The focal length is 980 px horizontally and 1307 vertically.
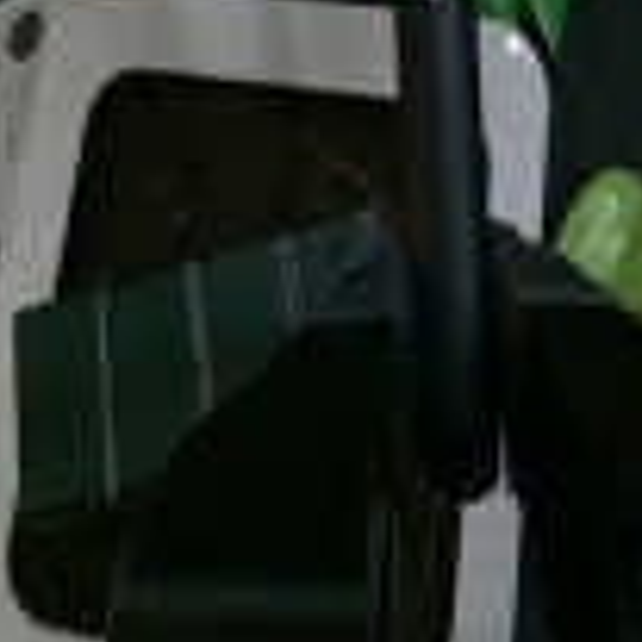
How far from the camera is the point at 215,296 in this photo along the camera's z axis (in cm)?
23.0

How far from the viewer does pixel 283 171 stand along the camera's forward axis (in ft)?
0.931

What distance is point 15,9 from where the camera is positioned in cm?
30.9

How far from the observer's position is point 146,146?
0.291 m

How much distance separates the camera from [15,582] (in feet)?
0.882

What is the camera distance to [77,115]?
0.965 ft

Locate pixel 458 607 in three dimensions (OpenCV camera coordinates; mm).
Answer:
(35, 54, 254)

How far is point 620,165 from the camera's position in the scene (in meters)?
0.286

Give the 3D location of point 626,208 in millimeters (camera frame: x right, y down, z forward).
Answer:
(84, -23, 264)

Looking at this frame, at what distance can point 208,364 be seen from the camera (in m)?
0.226

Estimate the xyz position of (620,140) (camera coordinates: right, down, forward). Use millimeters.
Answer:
(90, -41, 288)

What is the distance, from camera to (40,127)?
29.6cm
